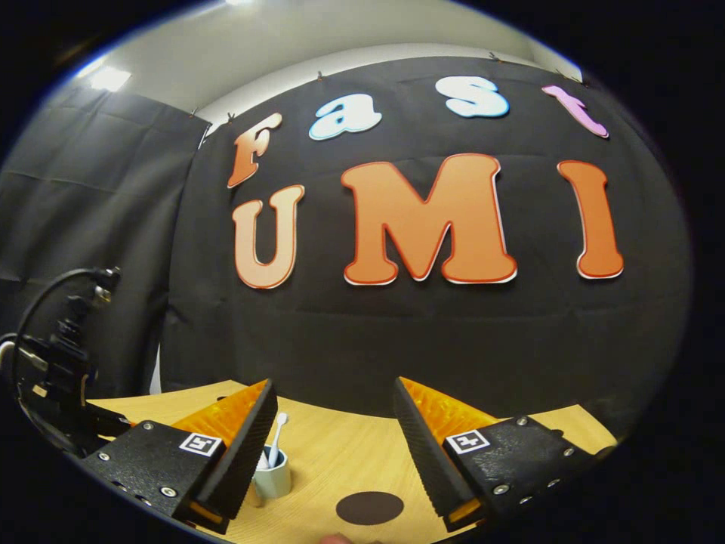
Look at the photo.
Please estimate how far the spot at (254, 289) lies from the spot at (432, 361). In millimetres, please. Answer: From the spot at (254, 289) to the spot at (432, 361) it is 526 millimetres.
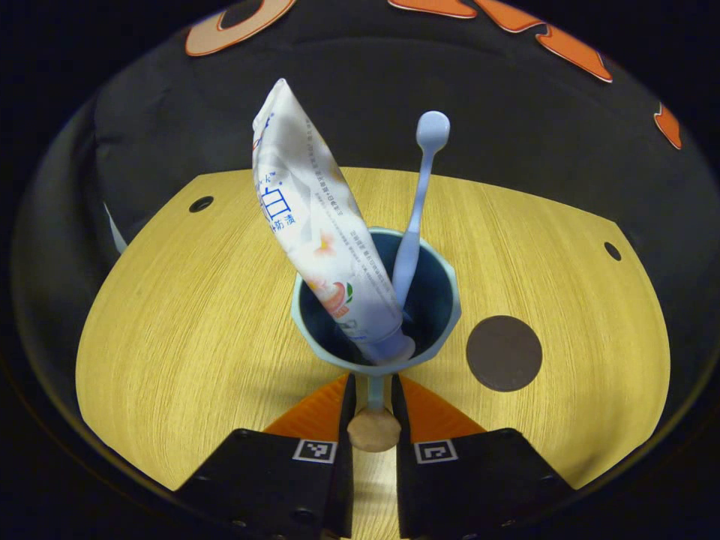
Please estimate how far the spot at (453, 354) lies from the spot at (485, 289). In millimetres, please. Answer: From the spot at (453, 354) to the spot at (485, 289) it is 93 millimetres.
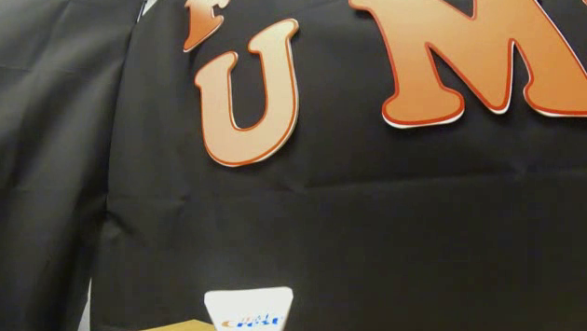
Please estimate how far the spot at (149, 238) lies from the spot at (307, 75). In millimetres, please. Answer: From the spot at (149, 238) to the spot at (307, 75) it is 597 millimetres.
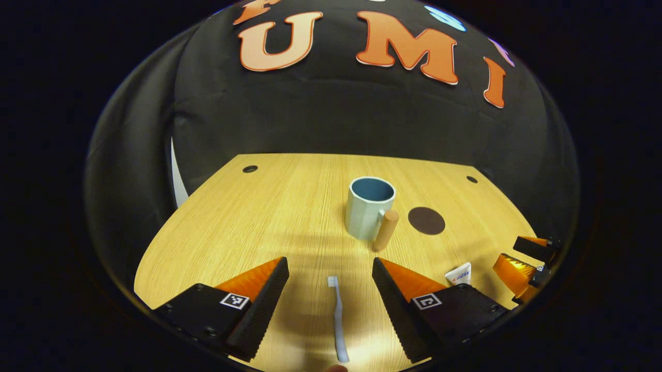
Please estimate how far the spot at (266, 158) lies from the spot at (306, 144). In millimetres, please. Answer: From the spot at (266, 158) to the spot at (306, 144) it is 169 millimetres.
